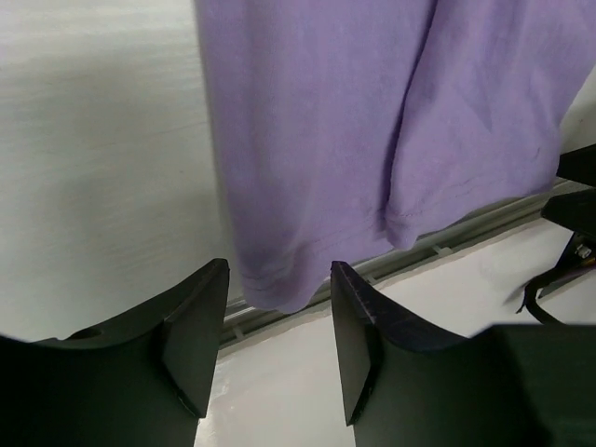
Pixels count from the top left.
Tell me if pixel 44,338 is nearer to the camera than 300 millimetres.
Yes.
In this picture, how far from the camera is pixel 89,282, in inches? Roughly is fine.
Maybe 6 inches.
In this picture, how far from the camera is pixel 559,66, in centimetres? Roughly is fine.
19 centimetres or so.
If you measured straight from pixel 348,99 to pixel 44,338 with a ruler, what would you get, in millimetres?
Best guess: 158 millimetres.
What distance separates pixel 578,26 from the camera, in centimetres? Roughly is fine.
Roughly 18 centimetres.
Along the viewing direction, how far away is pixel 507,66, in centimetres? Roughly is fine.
Approximately 17 centimetres.
